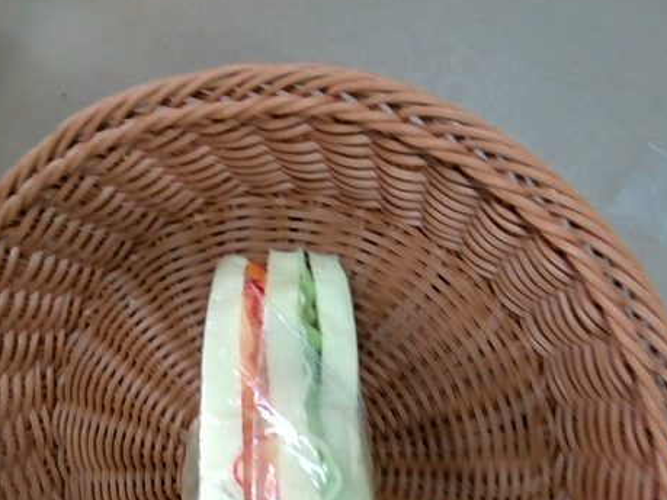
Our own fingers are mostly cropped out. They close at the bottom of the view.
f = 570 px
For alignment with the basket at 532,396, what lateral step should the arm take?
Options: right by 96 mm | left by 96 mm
right by 96 mm
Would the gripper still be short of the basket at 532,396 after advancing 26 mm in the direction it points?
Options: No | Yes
Yes
